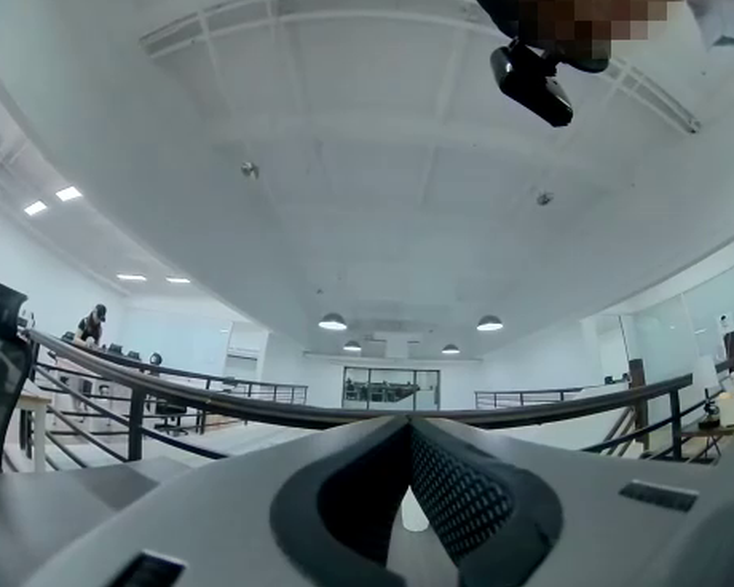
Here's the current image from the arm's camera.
Operator: How far is the point at (517, 168) from the point at (460, 114)? Answer in feet. Answer in JSON.
Robot: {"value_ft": 3.3}
Operator: Estimate depth: the point at (597, 436). Answer in feet. Answer in JSON.
Robot: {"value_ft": 4.3}
Operator: camera to the point at (460, 114) distance pls
Answer in feet. Answer in JSON.
Robot: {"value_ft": 6.4}
Operator: Depth estimate for the point at (581, 260), please. Answer in feet. Answer in JSON.
Robot: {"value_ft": 9.8}
